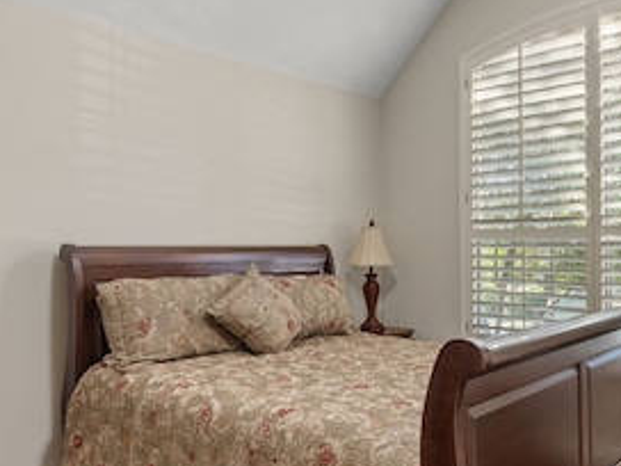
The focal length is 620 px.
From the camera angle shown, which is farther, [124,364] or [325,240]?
[325,240]

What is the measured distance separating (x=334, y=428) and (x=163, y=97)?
227 centimetres

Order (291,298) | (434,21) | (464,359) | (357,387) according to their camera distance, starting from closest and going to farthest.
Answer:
(464,359)
(357,387)
(291,298)
(434,21)

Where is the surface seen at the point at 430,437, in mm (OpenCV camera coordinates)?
(283, 476, 1404)

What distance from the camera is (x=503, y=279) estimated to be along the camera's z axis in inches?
145

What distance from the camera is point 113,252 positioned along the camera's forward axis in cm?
320

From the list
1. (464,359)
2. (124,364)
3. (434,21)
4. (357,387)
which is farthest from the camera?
(434,21)

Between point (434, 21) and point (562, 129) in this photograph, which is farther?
point (434, 21)

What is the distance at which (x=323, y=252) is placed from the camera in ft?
13.4

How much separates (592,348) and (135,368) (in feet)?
6.19

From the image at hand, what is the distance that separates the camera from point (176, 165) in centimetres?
353

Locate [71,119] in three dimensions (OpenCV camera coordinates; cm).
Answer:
(-108, -52, 319)

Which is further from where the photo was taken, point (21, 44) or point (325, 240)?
point (325, 240)

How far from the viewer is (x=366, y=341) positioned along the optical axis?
3.38 m

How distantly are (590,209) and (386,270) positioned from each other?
1.60m

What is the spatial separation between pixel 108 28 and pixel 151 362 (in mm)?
1633

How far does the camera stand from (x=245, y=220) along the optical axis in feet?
12.5

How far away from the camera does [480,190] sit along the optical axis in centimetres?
380

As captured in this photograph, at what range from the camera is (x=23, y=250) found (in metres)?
3.04

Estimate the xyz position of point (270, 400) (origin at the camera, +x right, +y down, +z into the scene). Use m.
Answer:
(-0.12, 0.57, 2.13)

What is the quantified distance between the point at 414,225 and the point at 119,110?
1.98m

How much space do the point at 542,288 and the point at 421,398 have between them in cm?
168

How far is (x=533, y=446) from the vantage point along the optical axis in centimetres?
167
